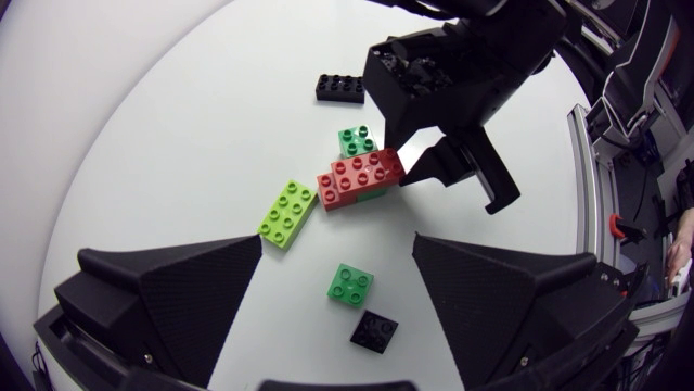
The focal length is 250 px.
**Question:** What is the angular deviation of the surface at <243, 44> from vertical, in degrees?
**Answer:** 90 deg

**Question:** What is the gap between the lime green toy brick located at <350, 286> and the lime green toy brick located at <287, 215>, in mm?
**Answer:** 49 millimeters

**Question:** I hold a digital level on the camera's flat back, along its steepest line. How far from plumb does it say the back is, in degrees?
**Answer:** 68 deg

